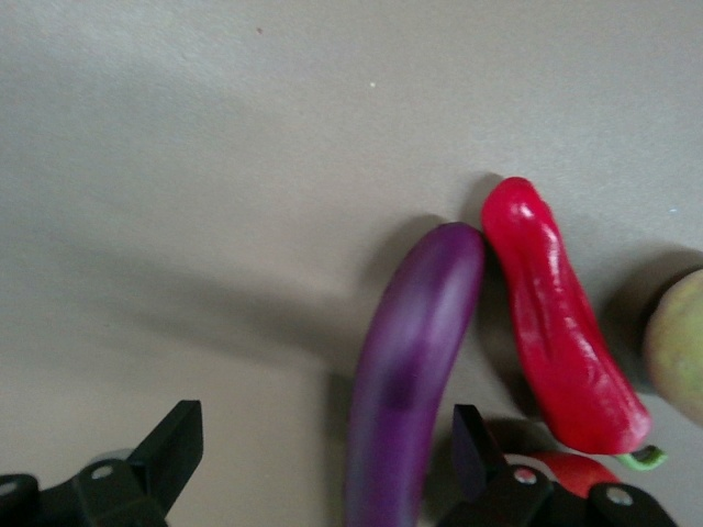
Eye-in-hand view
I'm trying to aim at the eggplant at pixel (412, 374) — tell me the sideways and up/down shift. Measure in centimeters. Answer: right by 3.3 centimetres, up by 1.9 centimetres
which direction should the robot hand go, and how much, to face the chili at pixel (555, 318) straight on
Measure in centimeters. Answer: right by 9.2 centimetres, up by 4.0 centimetres
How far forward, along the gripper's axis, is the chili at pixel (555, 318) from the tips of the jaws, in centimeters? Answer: about 1.3 centimetres
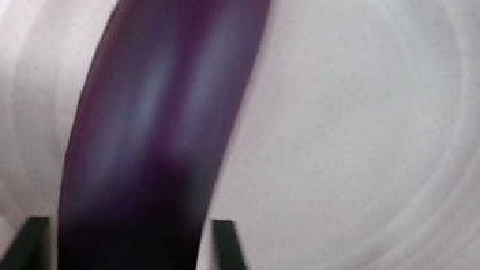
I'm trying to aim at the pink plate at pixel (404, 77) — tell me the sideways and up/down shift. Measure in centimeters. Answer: right by 8.4 centimetres, up by 5.9 centimetres
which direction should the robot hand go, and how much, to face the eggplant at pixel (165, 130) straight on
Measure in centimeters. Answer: right by 1.1 centimetres, up by 5.2 centimetres
